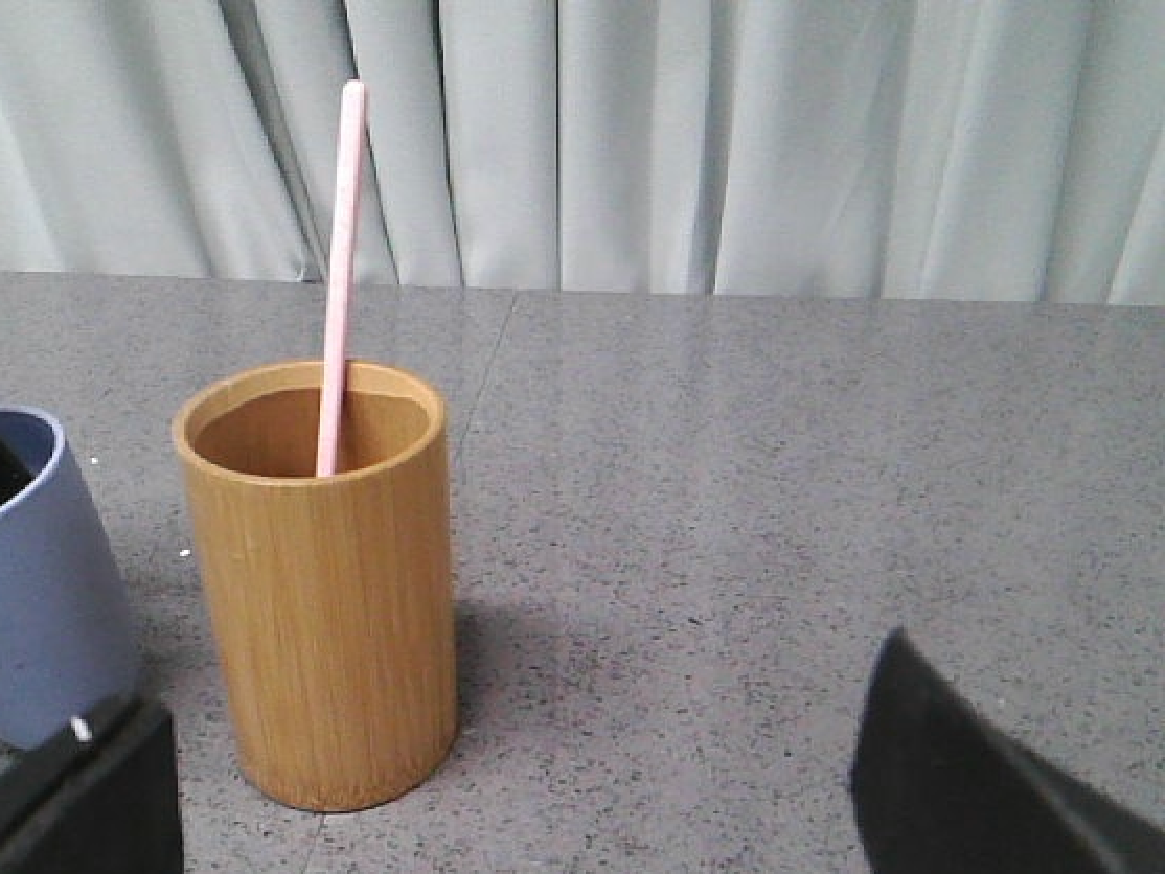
Prompt: Jaw opening for the bamboo cylinder, in centimetres? Number only.
Response: 7.5

Prompt: What is the true length of the bamboo cylinder, not its size in pixels, in centimetres? Number only.
Response: 14.9

